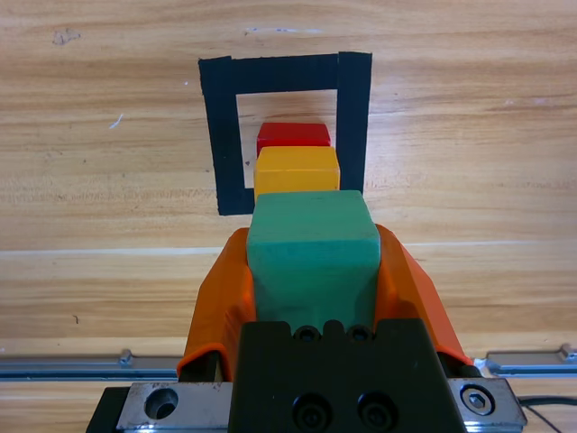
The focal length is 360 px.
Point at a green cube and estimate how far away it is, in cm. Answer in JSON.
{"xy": [313, 243], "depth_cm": 11.0}
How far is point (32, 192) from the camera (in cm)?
25.1
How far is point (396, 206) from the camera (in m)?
0.25
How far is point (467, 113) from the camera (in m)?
0.22
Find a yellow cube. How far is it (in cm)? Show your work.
Position in the image: (296, 172)
Edges: (254, 176), (337, 161)
Span in the image = √((337 − 254)² + (176 − 161)²) = 84 px
Actual span ≈ 3.9 cm
Distance = focal length × actual span / span in the image = 360 × 3.9 / 84 = 16.7 cm
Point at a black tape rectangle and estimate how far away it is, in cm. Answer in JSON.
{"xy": [219, 136], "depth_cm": 23.0}
